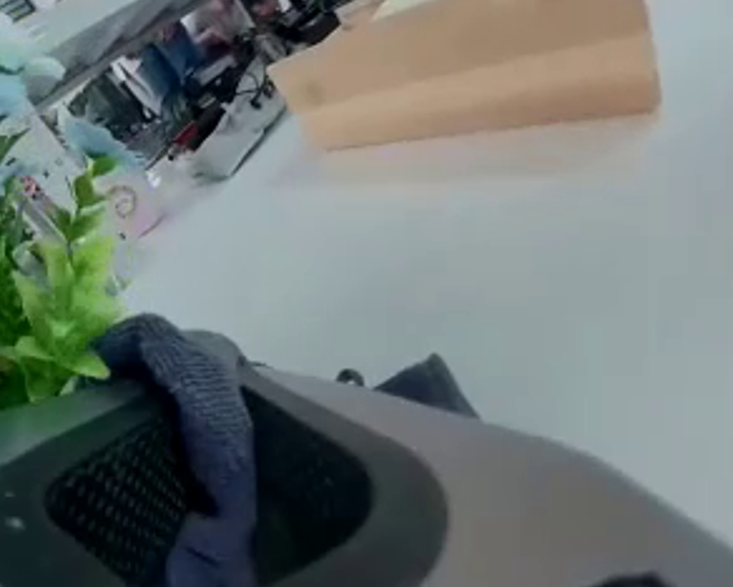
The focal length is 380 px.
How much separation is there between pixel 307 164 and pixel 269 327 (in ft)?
0.507

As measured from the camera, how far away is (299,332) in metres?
0.181

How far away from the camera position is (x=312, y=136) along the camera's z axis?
27.7 cm

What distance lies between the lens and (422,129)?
23.4 centimetres

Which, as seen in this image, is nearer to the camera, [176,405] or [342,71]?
[176,405]

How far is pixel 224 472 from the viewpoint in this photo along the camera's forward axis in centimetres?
8.7

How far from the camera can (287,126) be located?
66.4 cm

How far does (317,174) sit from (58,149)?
0.303 metres

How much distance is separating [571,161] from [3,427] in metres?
0.226

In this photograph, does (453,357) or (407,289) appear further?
(407,289)

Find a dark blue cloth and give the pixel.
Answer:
[209, 563]

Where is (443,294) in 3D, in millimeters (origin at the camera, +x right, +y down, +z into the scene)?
(31, 1, 165)

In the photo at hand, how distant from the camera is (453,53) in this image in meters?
0.184

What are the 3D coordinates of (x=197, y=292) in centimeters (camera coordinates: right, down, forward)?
(-10.9, 0.3, 23.5)

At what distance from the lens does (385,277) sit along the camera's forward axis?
0.601ft

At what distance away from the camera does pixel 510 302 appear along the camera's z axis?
5.95 inches

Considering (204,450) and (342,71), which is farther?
(342,71)

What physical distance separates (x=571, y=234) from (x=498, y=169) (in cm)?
5.8
